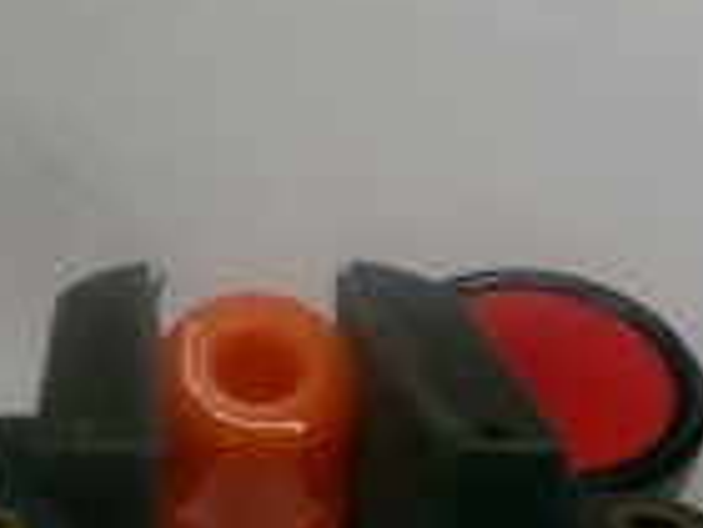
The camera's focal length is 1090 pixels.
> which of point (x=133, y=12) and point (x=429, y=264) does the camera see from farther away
It's point (x=133, y=12).
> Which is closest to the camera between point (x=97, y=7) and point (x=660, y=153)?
Point (x=660, y=153) is nearer.
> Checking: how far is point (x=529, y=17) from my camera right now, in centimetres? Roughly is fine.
It's 40 centimeters away.
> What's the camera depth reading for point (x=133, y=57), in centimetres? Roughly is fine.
37 centimeters.
